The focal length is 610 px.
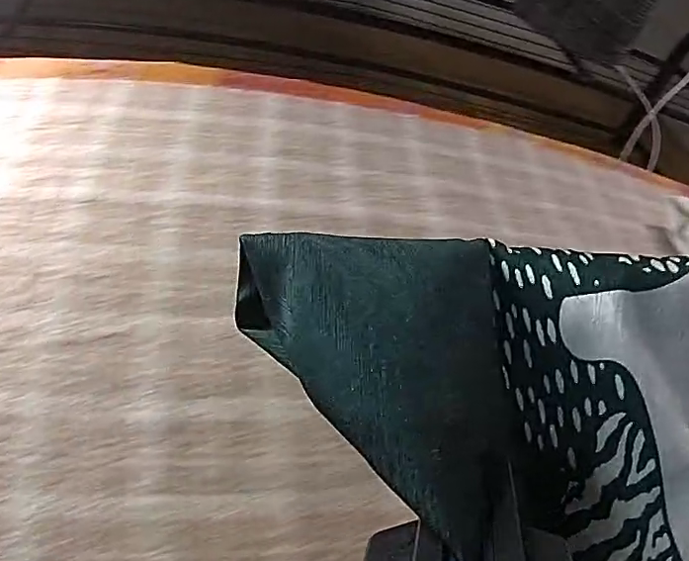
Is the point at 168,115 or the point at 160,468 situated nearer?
the point at 160,468

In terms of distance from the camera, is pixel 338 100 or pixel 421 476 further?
pixel 338 100

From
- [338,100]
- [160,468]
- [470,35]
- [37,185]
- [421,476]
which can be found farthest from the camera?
[470,35]

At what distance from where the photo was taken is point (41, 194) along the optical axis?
29.1 centimetres

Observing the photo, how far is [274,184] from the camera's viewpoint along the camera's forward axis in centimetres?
33.2

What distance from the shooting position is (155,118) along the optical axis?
34.8cm

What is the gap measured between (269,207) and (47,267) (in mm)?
119

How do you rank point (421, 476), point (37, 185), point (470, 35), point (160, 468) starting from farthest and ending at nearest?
point (470, 35) > point (37, 185) > point (160, 468) > point (421, 476)

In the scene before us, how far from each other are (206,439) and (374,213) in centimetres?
16.2

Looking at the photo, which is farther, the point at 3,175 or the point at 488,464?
the point at 3,175

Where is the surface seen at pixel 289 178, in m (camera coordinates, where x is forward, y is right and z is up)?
(0.338, -0.032, 0.057)

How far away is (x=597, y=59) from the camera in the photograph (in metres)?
0.628

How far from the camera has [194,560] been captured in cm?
19.9

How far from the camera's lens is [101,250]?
0.908ft

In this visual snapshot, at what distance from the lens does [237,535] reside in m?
0.209

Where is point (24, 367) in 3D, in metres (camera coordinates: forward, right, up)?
(0.229, -0.137, -0.033)

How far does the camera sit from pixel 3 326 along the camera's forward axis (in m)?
0.239

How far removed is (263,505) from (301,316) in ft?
0.447

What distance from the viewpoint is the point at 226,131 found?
0.354 metres

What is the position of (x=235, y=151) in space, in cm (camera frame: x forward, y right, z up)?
(34.3, -6.4, 7.4)

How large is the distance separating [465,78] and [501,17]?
203 millimetres

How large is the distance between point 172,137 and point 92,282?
11.3 cm

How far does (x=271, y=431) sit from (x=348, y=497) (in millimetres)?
41
